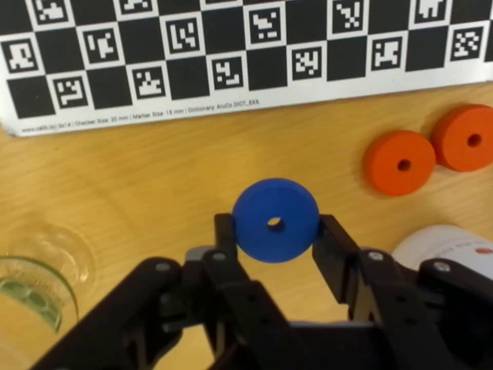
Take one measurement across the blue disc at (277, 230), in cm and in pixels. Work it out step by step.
True size ~ 4.0 cm
Edge pixels: (272, 179), (281, 262)
Apparent size = sqrt((281 - 272)**2 + (262 - 179)**2) = 83 px
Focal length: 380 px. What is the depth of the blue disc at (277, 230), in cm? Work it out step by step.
Depth = focal length * true size / apparent size = 380 * 4.0 / 83 = 18.3 cm
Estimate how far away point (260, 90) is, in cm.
19.3
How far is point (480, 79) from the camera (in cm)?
19.5
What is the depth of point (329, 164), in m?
0.214
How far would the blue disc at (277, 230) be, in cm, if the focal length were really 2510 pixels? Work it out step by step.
Depth = focal length * true size / apparent size = 2510 * 4.0 / 83 = 121.0 cm
